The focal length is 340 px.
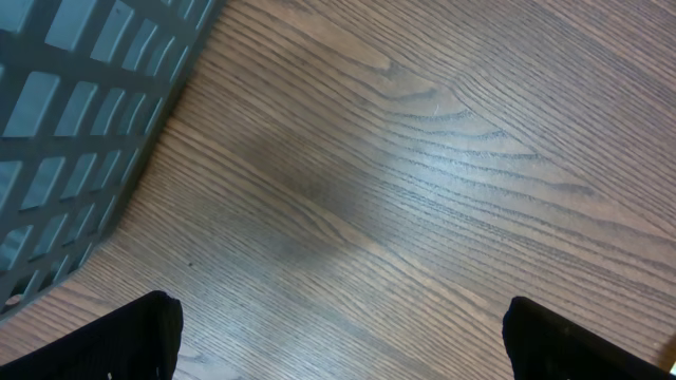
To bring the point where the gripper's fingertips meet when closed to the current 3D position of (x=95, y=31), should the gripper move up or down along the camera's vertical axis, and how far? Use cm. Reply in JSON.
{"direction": "up", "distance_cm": 9.7}

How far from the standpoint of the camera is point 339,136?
265 mm

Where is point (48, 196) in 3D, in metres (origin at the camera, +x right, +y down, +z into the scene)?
(-0.137, 0.003, 0.159)

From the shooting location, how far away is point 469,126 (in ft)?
0.861

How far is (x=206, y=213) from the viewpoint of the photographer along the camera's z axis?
0.899 ft

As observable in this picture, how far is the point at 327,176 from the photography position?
26.9 cm

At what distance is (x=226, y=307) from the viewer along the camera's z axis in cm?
28.4

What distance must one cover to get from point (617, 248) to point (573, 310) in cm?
6.1

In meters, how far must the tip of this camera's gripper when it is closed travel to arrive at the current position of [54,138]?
0.140

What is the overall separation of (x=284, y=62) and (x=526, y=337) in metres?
0.236

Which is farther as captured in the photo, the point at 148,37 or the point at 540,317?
the point at 148,37

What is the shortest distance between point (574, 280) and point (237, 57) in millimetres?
319

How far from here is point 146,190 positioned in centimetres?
27.3

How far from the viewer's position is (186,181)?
27.1cm

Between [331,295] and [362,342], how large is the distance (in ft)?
0.161

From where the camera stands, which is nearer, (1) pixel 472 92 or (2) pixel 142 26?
(2) pixel 142 26

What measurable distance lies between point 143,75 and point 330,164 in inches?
5.36

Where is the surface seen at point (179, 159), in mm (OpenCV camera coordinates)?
(-127, -24, 269)

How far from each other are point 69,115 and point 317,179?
0.525 feet

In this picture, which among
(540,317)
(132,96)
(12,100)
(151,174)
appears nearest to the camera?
(540,317)

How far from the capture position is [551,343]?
7.5 cm

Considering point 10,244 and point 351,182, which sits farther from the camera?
point 351,182

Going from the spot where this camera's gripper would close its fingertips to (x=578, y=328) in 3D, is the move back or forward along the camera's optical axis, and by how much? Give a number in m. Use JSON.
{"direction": "back", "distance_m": 0.022}

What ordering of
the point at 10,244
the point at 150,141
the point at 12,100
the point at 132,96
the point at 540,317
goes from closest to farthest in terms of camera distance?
the point at 540,317 → the point at 12,100 → the point at 10,244 → the point at 132,96 → the point at 150,141

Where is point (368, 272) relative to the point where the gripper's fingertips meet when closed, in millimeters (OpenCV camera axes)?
(24, 33, 182)

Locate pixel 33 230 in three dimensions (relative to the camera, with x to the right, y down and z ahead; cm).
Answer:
(-14.7, 1.9, 16.2)

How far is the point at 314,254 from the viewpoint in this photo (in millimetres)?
277
